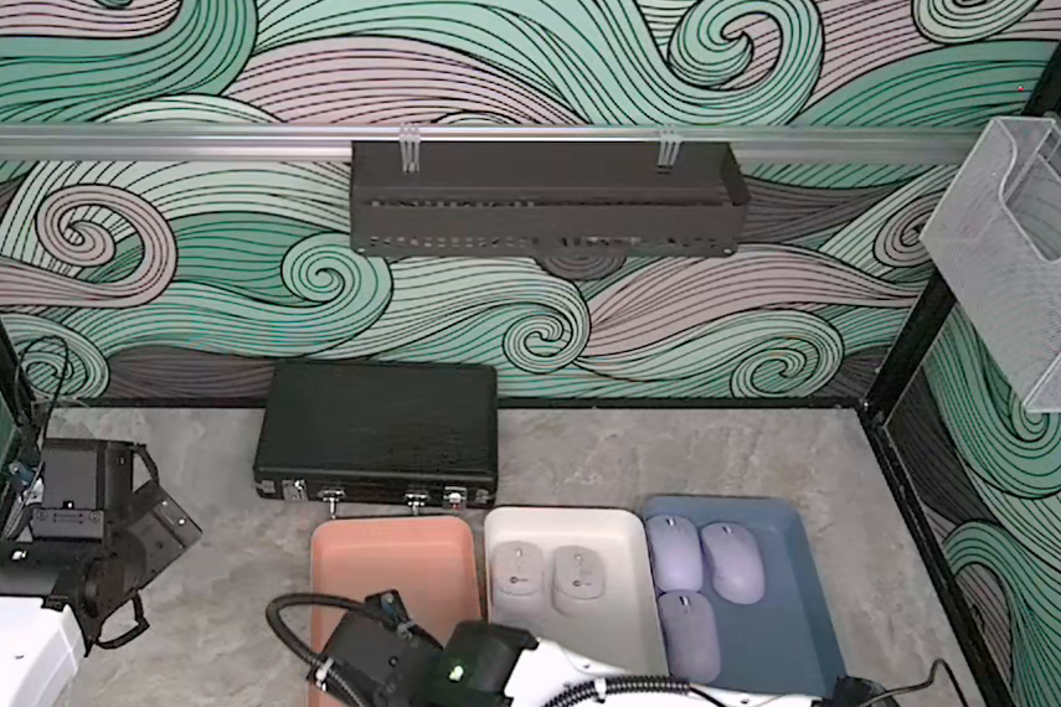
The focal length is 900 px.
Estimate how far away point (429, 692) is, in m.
0.572
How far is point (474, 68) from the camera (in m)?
0.924
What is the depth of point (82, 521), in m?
0.620
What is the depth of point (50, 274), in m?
1.133
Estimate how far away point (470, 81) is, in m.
0.931
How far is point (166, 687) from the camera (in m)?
0.972
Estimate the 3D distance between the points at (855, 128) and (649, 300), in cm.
29.8
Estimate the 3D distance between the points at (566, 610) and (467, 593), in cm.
11.2
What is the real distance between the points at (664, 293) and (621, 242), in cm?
26.4
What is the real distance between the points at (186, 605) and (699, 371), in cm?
75.0
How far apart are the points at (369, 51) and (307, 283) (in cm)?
31.1
